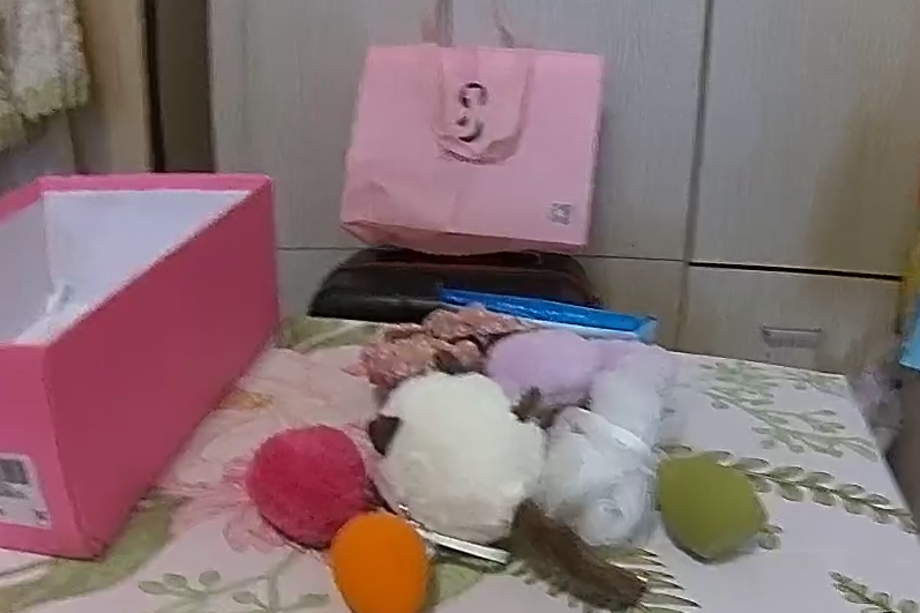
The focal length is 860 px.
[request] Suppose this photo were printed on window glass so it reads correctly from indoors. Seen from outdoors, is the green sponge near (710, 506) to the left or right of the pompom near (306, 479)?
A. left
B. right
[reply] A. left
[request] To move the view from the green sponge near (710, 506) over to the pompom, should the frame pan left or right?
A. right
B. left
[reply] B. left
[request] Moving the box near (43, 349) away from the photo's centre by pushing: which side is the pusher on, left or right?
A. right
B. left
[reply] A. right
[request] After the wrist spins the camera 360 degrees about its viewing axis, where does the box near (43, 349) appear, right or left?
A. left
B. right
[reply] A. left
